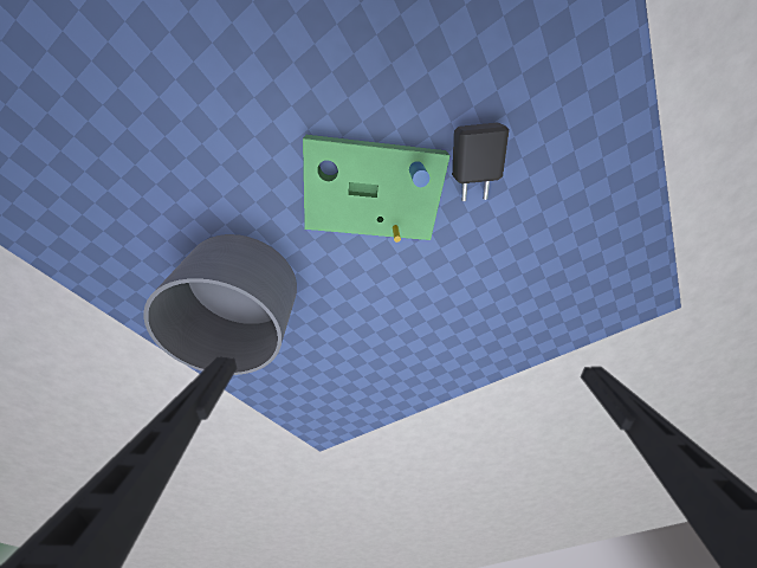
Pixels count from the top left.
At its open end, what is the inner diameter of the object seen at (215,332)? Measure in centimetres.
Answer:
11
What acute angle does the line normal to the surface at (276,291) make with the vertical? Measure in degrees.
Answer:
90
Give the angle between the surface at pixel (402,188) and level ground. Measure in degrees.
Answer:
0
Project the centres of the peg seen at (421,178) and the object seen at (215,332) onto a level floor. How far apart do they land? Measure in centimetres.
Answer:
21
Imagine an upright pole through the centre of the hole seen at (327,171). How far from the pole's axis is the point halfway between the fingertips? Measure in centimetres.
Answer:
4
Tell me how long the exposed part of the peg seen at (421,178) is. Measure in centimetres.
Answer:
3
